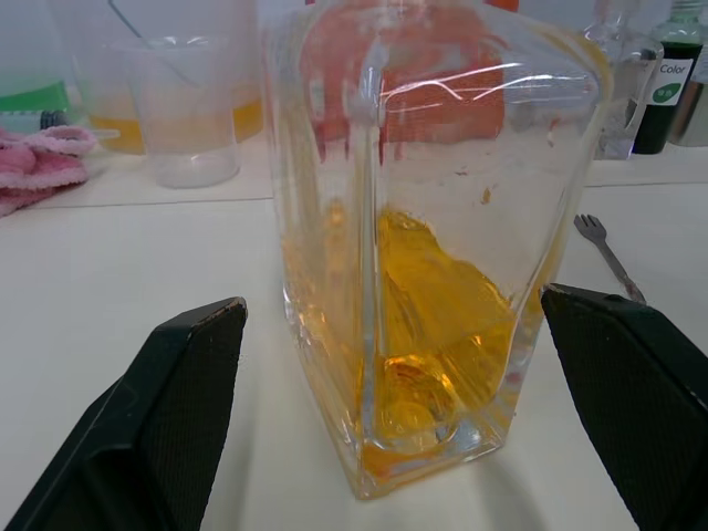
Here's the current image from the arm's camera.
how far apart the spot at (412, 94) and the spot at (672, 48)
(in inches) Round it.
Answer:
15 inches
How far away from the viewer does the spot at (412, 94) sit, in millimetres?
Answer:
81 millimetres
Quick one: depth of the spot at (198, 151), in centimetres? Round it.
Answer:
31 centimetres
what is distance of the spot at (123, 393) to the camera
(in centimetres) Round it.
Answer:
6 centimetres
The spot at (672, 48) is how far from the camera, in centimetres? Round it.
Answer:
33 centimetres
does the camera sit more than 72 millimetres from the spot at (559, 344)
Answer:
Yes
